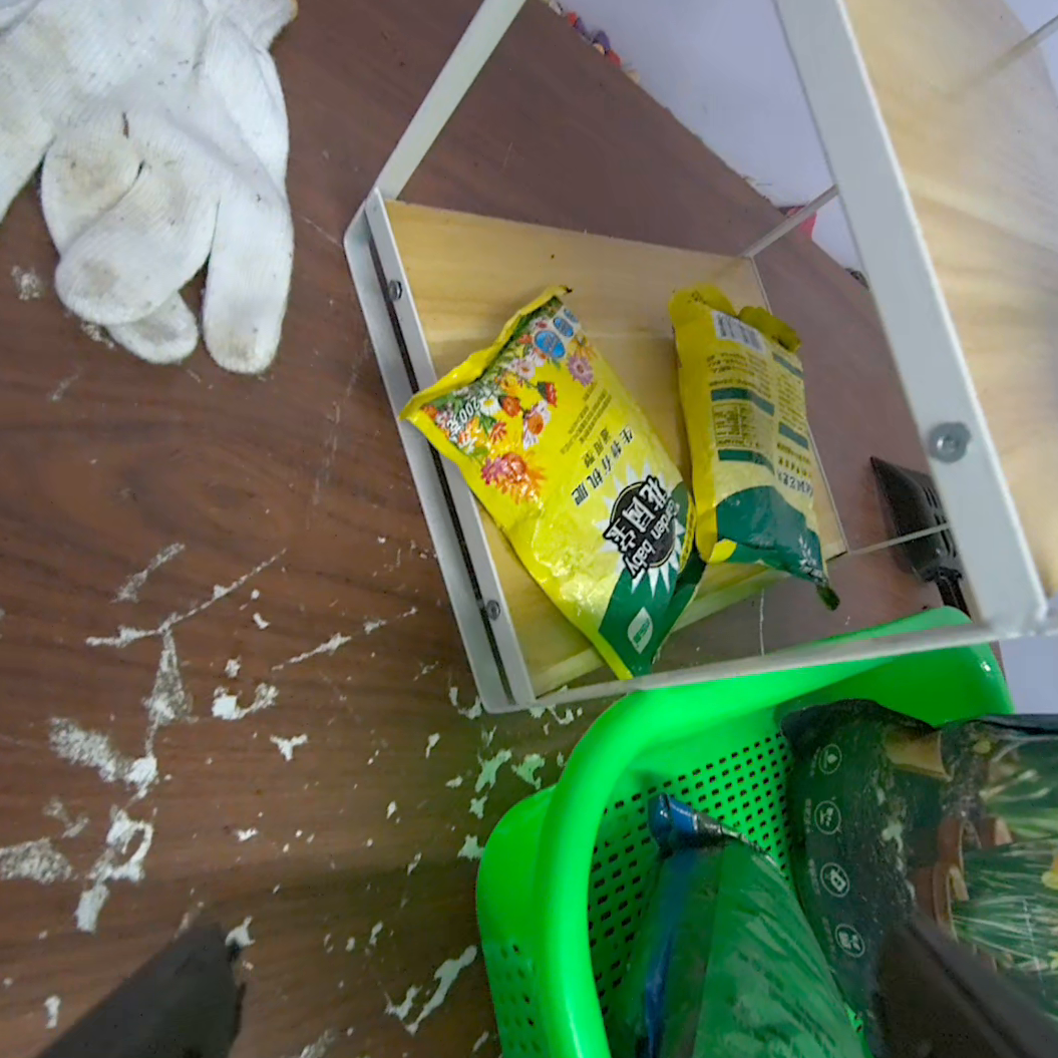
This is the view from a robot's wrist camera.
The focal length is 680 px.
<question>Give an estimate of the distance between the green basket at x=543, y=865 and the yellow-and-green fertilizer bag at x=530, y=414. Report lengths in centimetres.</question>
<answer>15.2 cm</answer>
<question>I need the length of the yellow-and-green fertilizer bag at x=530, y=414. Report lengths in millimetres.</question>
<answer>138 mm</answer>
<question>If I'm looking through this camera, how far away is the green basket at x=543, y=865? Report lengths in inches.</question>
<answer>7.0 in</answer>
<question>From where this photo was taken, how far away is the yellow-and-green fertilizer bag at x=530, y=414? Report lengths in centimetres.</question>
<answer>25.8 cm</answer>
